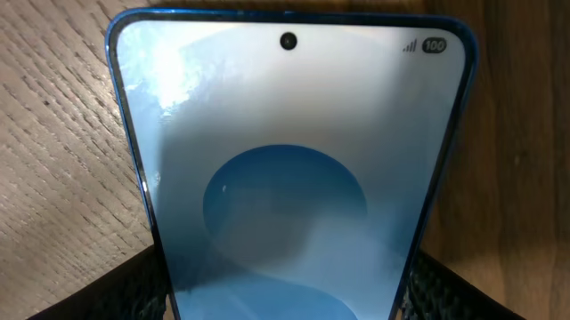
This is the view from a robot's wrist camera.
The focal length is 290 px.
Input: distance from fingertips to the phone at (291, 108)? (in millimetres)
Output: Estimated at 55 mm.
